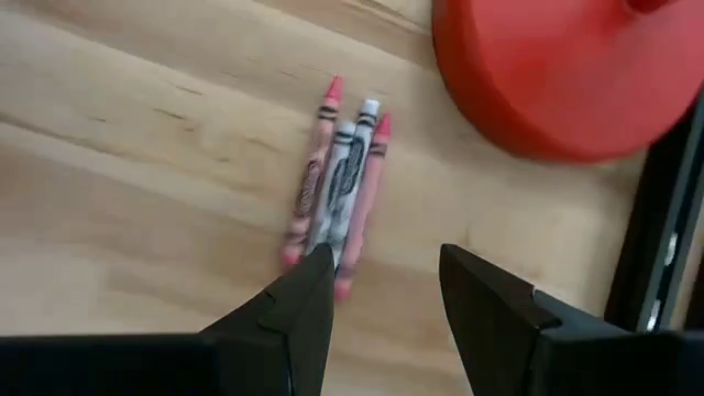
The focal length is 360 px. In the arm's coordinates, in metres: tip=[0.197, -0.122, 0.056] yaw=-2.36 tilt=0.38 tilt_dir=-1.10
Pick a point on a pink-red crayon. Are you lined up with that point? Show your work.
Pink-red crayon: pixel (294, 242)
Going straight down, the gripper lands at: (363, 234)
Gap right in the picture ≈ -0.033 m
Gap up in the picture ≈ -0.004 m
Picture right, in the arm's axes = (cos(yaw), sin(yaw)) = (cos(-2.36), sin(-2.36)) = (-0.710, -0.704)
Picture up, in the arm's axes = (-sin(yaw), cos(yaw)) = (0.704, -0.710)
Move = gap right × picture right + gap up × picture up = -0.033 × (-0.710, -0.704) + (-0.004) × (0.704, -0.710) = (0.021, 0.026) m
Target = tip + move = (0.197, -0.122) + (0.021, 0.026) = (0.218, -0.096) m
Length of the move = √(0.021² + 0.026²) = 0.033 m
Lined up (within 0.02 m)? 0.033 ≥ 0.02, so no
